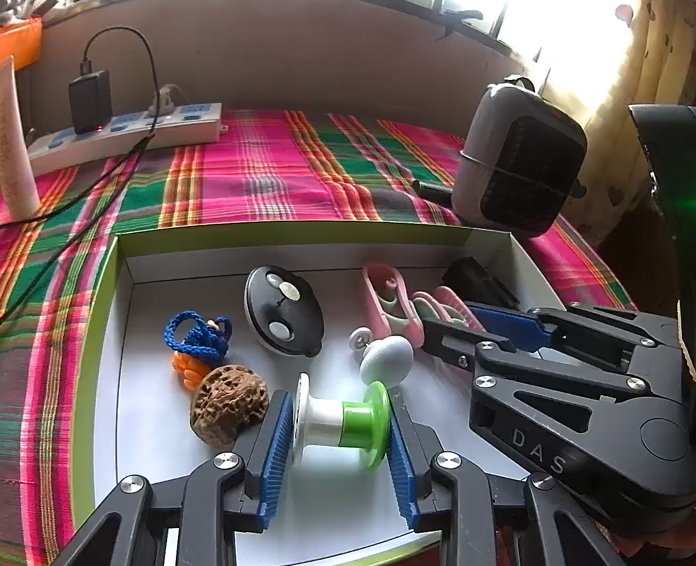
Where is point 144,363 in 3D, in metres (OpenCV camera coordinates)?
(-0.091, 0.034, 0.119)

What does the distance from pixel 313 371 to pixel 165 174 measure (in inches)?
8.37

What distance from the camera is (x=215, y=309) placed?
0.488ft

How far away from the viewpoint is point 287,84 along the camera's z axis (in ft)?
1.42

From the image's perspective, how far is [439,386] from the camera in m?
0.15

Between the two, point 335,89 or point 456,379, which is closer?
point 456,379

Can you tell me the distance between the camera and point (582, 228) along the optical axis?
0.67 metres

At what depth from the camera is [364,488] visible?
0.350 feet

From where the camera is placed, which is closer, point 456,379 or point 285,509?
point 285,509

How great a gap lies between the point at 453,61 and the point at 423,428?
24.10 inches

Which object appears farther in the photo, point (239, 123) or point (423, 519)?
point (239, 123)

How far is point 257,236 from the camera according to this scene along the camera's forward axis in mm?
152

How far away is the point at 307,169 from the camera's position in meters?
0.28

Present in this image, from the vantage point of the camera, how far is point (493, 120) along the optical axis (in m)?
0.20

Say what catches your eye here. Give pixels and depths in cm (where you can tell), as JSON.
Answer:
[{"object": "walnut", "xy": [227, 408], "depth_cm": 9.3}, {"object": "white-and-green spool", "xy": [341, 424], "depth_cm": 9.8}, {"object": "blue cord knot", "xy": [195, 331]}]

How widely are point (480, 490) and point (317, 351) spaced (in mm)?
91

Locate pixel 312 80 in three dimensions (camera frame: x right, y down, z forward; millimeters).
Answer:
(-53, -327, 437)

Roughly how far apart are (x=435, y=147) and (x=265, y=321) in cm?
39.3
